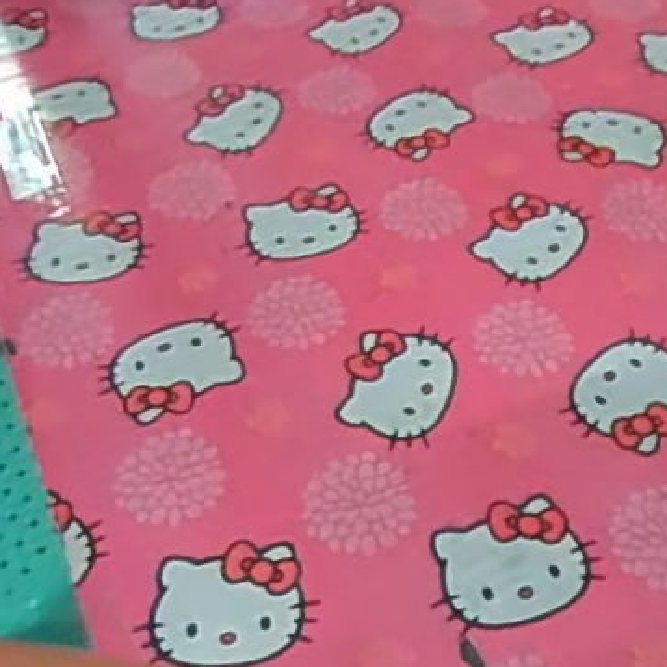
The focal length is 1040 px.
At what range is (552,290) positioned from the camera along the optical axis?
27.34 inches

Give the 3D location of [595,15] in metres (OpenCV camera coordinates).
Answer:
(0.232, -0.280, 0.910)

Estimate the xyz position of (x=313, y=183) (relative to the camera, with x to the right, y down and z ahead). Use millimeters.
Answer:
(-13, -112, 798)

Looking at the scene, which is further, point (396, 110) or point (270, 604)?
point (396, 110)

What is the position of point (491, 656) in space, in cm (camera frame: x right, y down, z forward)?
(8.1, 16.6, 52.1)

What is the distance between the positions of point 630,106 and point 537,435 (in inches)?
13.57

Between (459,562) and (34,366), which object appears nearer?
(459,562)

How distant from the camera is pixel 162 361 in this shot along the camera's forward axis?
695mm

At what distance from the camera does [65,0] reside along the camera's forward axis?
3.277 feet

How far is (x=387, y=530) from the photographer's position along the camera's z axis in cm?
58.0

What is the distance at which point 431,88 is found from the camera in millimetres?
867

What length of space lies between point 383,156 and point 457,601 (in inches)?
15.38

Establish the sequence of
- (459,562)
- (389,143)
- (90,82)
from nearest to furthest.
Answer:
(459,562)
(389,143)
(90,82)

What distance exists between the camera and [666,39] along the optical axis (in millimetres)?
877

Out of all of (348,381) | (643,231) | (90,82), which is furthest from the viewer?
(90,82)

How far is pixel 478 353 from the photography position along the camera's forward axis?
0.66 metres

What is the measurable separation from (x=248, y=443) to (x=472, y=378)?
144 mm

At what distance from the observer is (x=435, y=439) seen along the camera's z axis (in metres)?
0.62

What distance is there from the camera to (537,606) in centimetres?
53.5

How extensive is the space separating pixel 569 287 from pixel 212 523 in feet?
0.93

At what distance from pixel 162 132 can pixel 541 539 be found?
472mm

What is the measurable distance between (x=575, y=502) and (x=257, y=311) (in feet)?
0.84

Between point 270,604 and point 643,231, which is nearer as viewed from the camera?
point 270,604
